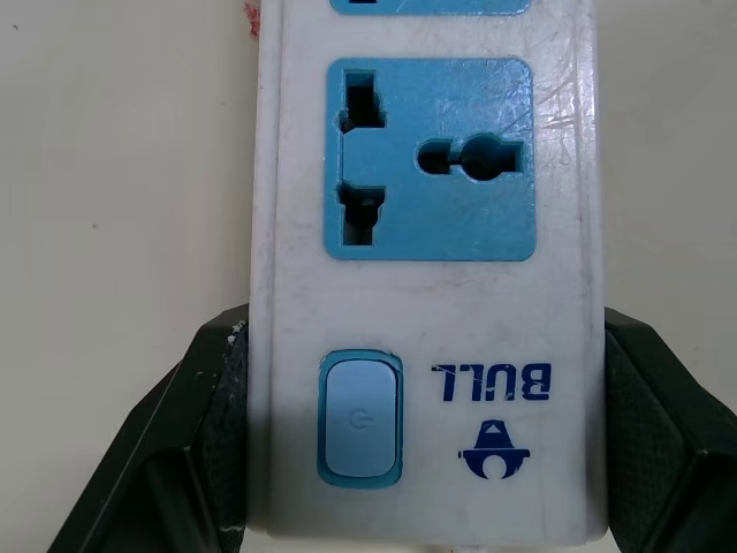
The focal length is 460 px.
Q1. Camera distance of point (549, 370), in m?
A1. 0.073 metres

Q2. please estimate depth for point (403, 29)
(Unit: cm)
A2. 7.6 centimetres

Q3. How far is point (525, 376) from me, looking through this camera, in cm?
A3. 7.3 centimetres

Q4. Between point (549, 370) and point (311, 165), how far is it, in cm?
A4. 5.1 centimetres

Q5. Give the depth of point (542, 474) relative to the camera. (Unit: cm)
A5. 7.2 centimetres

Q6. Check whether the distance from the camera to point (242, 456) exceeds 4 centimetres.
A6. yep

